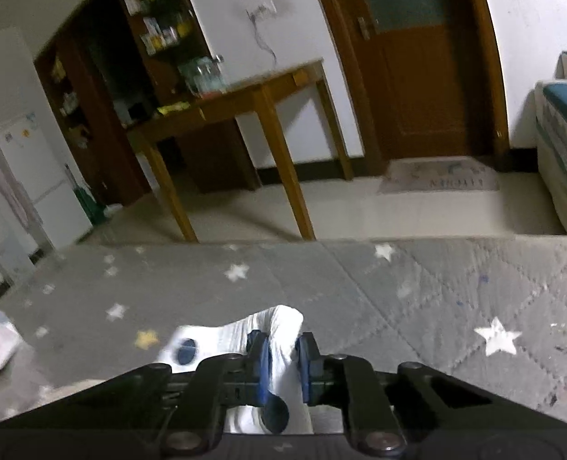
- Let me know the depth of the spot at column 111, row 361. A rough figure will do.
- 25 centimeters
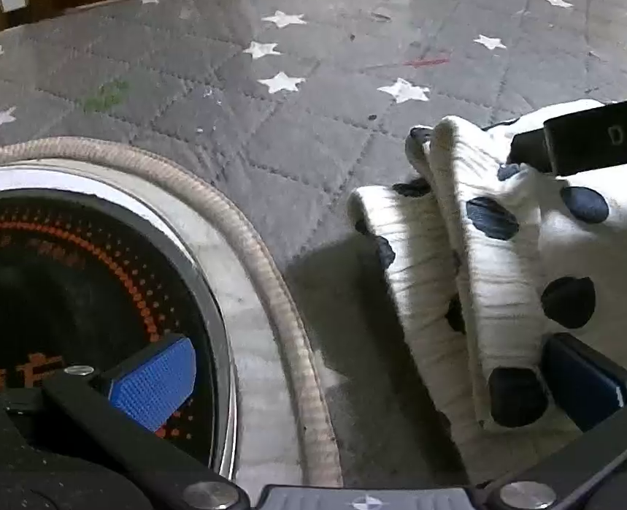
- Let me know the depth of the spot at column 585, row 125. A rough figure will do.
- 16 centimeters
